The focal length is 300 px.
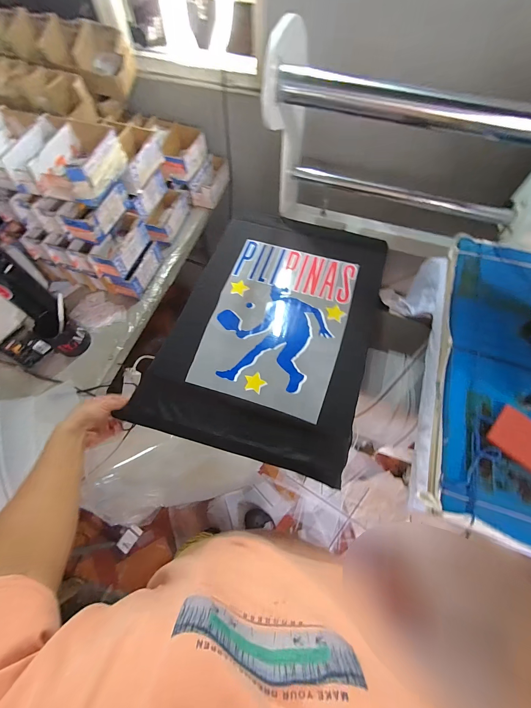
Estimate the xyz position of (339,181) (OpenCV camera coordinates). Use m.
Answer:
(0.199, -0.461, 0.800)

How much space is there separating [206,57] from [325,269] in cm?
95.0

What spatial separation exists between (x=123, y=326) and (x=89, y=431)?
1.211ft

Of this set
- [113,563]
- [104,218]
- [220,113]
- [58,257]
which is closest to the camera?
[104,218]

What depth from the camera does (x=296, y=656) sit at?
22.5 cm

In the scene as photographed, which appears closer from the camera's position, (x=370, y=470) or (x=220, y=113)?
(x=220, y=113)

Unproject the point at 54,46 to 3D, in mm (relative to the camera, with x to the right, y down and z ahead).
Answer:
(-561, -817, 795)

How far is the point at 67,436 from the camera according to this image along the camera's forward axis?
47.8 cm

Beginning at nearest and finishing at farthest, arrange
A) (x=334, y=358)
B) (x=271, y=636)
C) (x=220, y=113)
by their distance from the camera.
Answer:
1. (x=271, y=636)
2. (x=334, y=358)
3. (x=220, y=113)

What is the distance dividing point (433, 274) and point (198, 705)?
0.85 metres

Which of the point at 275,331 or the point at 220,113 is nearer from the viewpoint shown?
the point at 275,331

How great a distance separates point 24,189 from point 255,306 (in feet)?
1.88

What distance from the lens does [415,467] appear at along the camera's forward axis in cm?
57.2

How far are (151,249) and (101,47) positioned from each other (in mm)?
554

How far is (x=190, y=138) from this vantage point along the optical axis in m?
0.96

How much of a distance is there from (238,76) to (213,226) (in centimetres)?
43.1

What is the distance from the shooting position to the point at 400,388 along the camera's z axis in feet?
2.22

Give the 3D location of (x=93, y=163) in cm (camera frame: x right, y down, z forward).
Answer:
(-34.9, -38.5, 60.6)

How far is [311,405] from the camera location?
0.57 metres

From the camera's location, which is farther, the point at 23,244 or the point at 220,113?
the point at 220,113

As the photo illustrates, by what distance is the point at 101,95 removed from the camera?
0.88 m

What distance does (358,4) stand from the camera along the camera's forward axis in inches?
25.02

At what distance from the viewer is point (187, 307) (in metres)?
0.67
